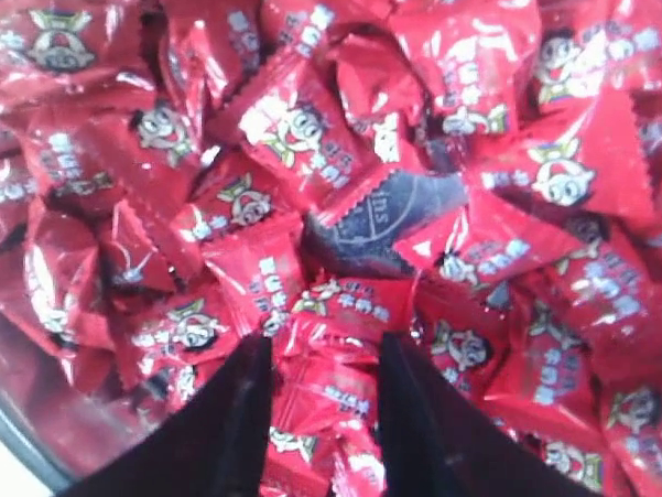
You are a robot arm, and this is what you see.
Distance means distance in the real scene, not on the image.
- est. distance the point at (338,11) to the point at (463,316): 85 millimetres.
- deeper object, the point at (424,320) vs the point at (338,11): The point at (424,320).
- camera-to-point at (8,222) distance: 151 millimetres.
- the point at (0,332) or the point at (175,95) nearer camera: The point at (175,95).
